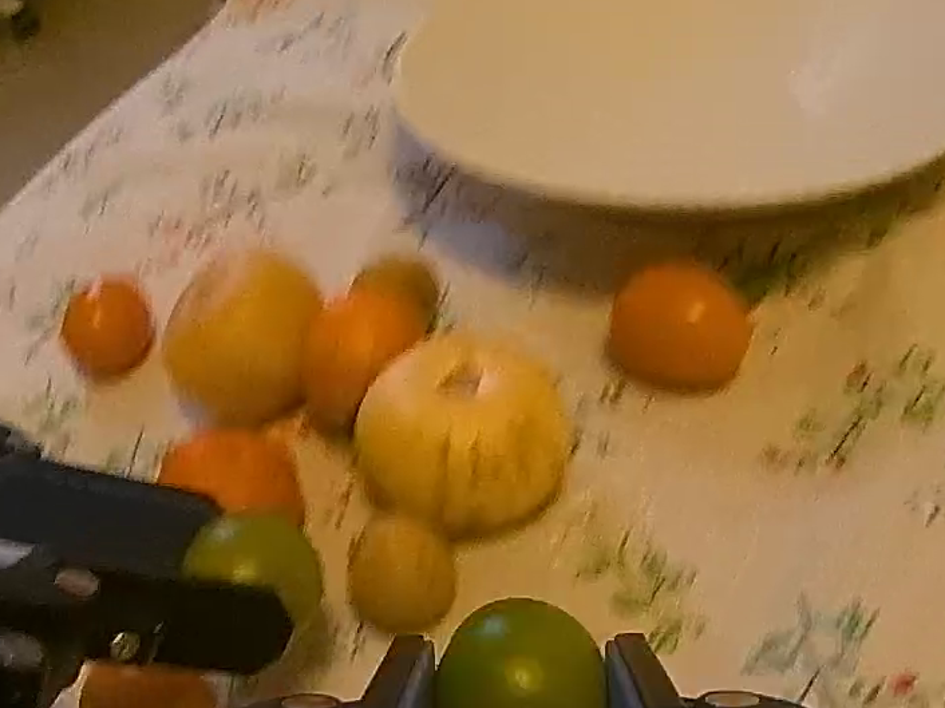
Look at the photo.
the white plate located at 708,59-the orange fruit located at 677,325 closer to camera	the orange fruit
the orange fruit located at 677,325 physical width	38 mm
